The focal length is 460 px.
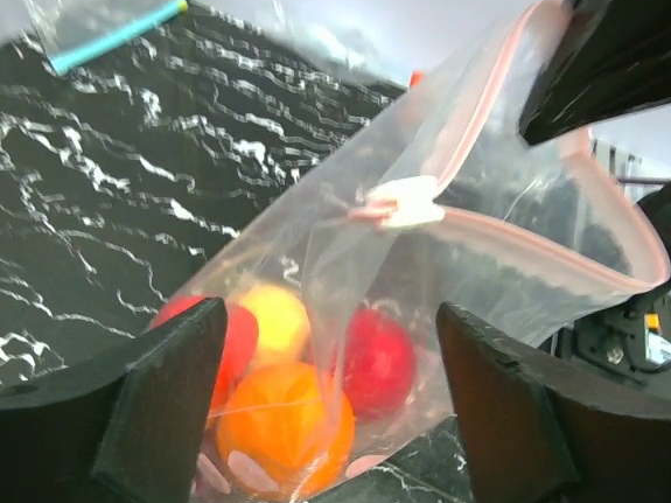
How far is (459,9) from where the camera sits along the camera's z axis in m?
0.640

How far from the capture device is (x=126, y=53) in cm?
60.8

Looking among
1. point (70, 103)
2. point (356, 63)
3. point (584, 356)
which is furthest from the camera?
point (356, 63)

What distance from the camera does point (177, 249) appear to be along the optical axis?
42.9 cm

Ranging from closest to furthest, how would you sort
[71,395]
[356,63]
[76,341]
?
[71,395] → [76,341] → [356,63]

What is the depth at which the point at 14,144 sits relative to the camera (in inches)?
18.55

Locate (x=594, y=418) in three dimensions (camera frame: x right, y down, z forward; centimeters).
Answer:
(3.6, 2.3, 6.2)

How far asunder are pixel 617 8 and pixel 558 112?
47mm

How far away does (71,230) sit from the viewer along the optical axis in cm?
42.0

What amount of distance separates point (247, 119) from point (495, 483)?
53.8cm

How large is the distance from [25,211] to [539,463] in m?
0.480

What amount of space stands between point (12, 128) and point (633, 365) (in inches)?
26.74

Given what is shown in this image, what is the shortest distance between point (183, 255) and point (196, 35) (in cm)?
40.7

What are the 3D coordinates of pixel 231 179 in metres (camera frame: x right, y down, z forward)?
(-0.114, -0.079, 0.499)

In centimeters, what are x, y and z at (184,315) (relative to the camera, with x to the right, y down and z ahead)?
(-4.1, 1.8, 12.4)

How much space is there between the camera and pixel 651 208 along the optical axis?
0.393 meters

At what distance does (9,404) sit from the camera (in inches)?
2.44

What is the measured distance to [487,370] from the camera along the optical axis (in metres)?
0.105

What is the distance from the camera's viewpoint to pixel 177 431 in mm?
107

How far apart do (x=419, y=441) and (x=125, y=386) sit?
32.3 centimetres

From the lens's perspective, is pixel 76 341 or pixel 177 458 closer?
pixel 177 458

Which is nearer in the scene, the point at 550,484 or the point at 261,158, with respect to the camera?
the point at 550,484

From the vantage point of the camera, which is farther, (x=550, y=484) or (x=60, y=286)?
(x=60, y=286)
